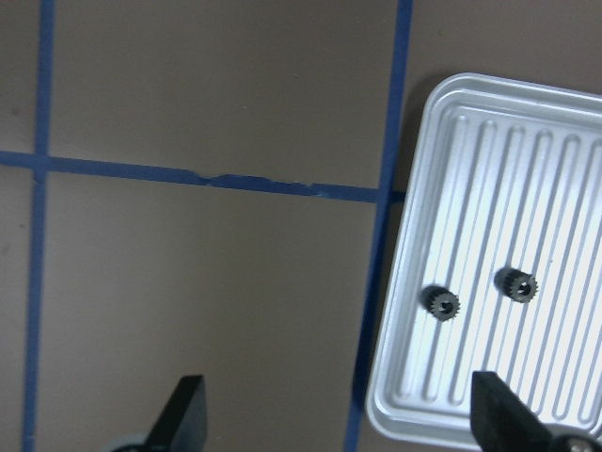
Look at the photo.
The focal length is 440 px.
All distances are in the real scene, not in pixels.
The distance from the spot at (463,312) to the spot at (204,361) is 194 mm.
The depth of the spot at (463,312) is 322 mm.
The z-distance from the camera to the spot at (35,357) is 321 mm.
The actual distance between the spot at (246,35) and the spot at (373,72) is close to 90 mm.
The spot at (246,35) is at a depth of 296 mm.
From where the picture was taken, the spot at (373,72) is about 301 mm away.
